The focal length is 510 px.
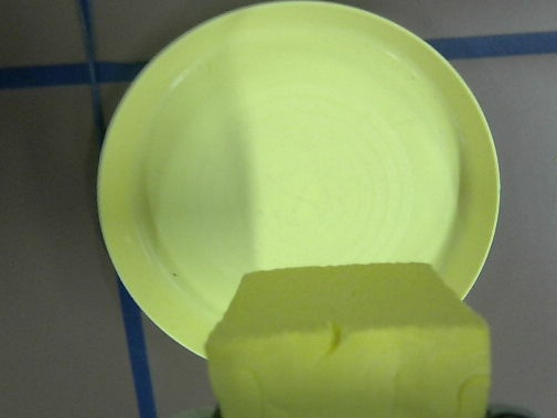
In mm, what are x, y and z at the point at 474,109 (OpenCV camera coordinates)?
(93, -47, 236)

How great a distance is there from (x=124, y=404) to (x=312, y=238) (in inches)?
6.07

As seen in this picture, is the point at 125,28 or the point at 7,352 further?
the point at 7,352

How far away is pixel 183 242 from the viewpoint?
27.0cm

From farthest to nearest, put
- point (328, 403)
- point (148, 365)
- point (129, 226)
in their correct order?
point (148, 365), point (129, 226), point (328, 403)

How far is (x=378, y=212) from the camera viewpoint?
0.26 metres

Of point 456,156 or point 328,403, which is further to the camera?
point 456,156

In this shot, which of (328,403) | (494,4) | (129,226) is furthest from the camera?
(129,226)

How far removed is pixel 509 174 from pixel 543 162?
0.060ft

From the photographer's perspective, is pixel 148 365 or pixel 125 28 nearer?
pixel 125 28

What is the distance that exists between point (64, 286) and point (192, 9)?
16.2 cm

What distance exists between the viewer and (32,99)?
0.26 metres

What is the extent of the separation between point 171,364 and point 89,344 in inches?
1.86

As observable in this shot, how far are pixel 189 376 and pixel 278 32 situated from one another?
0.20m

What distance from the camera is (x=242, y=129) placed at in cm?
25.1

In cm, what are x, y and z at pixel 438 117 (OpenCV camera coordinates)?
(7.8, -4.5, 24.3)

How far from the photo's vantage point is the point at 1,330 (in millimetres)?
298

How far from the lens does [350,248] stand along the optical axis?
0.27m

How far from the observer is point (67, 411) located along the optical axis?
314 millimetres

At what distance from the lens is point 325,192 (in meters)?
0.26

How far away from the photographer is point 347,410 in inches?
4.33

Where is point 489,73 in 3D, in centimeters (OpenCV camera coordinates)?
(10.3, -6.6, 24.2)

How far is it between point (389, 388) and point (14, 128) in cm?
23.0
